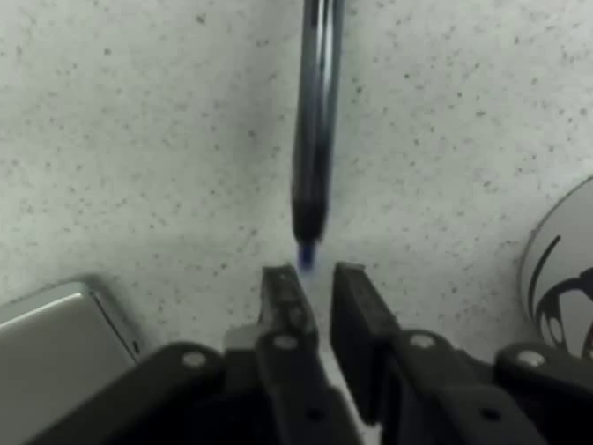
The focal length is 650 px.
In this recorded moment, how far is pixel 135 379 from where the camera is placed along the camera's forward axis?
0.111 m

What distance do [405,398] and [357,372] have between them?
0.102 feet

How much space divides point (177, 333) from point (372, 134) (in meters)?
0.100

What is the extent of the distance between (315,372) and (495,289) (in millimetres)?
143

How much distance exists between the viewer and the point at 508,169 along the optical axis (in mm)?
221

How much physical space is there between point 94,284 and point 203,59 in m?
0.088

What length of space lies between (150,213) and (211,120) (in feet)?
0.126

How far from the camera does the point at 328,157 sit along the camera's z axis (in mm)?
193

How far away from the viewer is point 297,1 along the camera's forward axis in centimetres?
18.7

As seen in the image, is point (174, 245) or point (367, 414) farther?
point (174, 245)

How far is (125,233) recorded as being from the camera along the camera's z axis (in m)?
0.214

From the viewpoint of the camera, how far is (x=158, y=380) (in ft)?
0.364

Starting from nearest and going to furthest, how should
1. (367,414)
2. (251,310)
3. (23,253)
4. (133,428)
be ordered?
1. (133,428)
2. (367,414)
3. (23,253)
4. (251,310)

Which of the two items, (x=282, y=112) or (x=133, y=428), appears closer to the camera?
(x=133, y=428)

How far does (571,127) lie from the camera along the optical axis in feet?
0.712

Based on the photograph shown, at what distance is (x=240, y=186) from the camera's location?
21.1cm

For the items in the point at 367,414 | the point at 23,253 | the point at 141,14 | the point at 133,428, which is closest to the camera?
the point at 133,428

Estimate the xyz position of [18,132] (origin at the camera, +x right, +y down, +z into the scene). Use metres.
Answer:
(-0.087, -0.028, 0.192)

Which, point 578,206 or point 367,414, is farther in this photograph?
point 578,206

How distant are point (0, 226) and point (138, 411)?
0.430ft

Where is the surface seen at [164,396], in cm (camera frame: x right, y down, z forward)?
(-2.2, 2.9, 10.6)

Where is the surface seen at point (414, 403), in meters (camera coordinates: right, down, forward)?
(0.020, 0.031, 0.115)

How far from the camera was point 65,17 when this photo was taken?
7.05 inches
